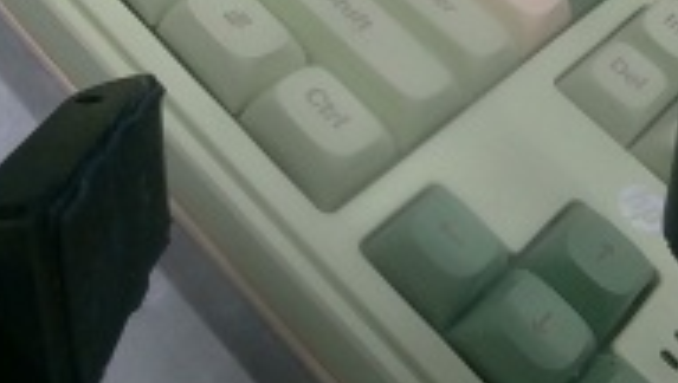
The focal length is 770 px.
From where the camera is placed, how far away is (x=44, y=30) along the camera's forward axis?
143mm

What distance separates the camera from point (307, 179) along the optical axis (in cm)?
12.9

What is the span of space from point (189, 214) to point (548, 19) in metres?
0.081

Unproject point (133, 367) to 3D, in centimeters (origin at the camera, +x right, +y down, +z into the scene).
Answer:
(-3.3, 2.8, 13.0)

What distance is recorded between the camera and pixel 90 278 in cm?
7.5

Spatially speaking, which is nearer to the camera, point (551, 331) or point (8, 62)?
point (551, 331)

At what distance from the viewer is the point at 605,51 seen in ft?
0.500

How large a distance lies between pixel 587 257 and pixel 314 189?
0.151ft

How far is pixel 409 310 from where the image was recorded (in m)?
0.123

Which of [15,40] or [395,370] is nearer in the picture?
[395,370]

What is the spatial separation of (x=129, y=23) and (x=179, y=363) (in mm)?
60

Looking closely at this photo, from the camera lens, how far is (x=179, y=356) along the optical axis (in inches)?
5.21

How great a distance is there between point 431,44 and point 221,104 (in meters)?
0.042

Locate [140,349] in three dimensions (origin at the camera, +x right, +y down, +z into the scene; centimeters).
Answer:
(-3.3, 2.6, 13.1)

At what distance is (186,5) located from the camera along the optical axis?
134 mm

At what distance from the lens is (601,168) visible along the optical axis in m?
0.145

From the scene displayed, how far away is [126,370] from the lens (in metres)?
0.129

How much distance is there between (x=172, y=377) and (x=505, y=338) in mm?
54

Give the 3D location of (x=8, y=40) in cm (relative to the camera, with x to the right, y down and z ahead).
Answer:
(-6.6, -3.0, 15.4)

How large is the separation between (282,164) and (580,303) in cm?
5.3

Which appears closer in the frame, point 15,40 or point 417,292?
point 417,292
